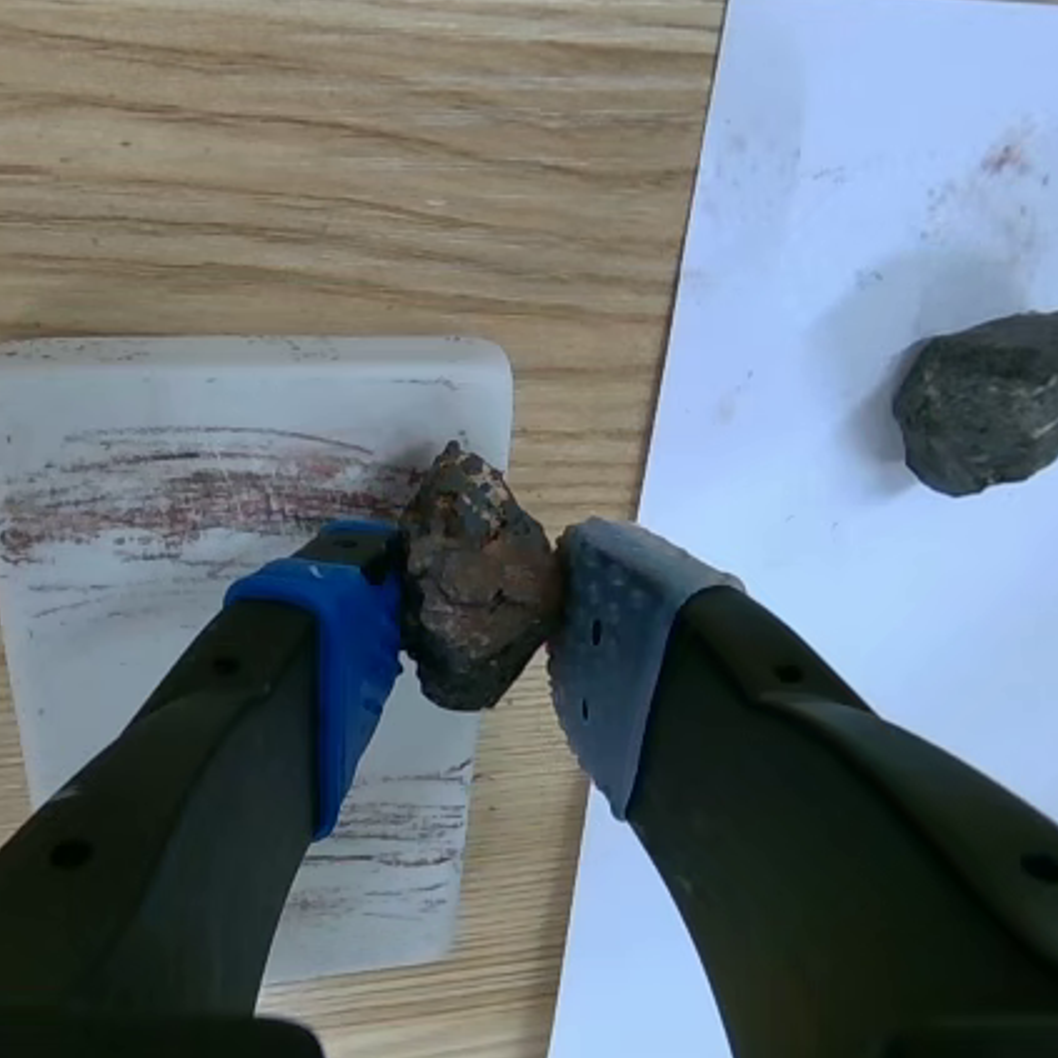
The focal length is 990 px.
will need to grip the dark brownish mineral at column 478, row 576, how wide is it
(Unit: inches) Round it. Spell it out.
One inch.

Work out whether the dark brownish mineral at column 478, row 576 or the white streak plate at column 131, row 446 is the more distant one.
The dark brownish mineral.

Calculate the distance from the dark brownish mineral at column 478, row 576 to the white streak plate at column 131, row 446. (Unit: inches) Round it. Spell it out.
Two inches.

